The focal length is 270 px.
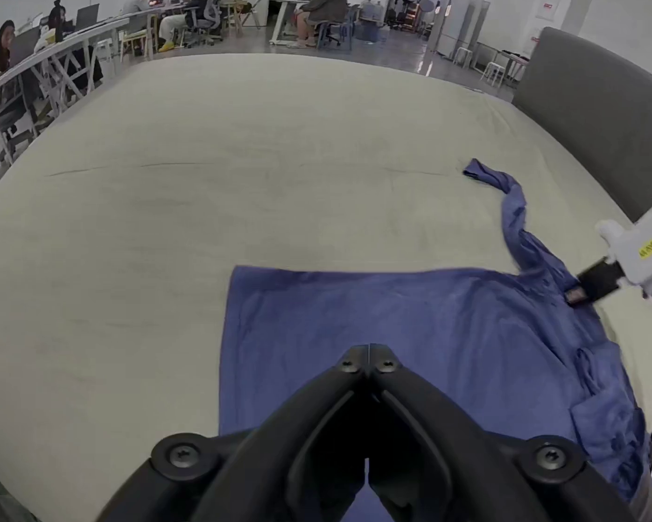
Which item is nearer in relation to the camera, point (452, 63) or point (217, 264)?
point (217, 264)

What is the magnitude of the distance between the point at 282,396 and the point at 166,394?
4.40 inches

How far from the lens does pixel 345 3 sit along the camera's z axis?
2488 mm

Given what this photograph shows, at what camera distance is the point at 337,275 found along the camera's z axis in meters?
0.301

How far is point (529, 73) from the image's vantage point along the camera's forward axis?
0.825 meters

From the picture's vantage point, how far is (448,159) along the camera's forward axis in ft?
1.623

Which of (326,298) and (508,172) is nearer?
(326,298)

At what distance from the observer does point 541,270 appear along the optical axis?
0.310 m

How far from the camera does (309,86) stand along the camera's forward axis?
67.2cm

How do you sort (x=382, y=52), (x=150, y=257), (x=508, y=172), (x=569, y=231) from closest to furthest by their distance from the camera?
(x=150, y=257)
(x=569, y=231)
(x=508, y=172)
(x=382, y=52)

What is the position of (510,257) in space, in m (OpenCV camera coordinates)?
(0.281, 0.002, 0.342)

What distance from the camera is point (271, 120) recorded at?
515 millimetres

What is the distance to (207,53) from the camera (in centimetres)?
271.2

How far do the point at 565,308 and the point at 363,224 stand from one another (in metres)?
0.333

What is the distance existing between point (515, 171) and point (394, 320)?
0.547m

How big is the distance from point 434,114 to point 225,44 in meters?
4.309

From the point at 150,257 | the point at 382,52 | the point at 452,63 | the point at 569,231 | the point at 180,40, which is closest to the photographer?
the point at 150,257

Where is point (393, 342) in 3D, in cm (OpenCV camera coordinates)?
(6.5, 8.4, 25.6)

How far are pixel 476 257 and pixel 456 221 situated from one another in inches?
2.86

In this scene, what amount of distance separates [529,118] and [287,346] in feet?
4.684

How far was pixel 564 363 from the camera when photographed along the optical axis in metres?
0.231

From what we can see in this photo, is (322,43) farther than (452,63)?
No

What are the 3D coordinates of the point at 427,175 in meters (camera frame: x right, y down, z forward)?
(0.185, -0.156, 0.446)
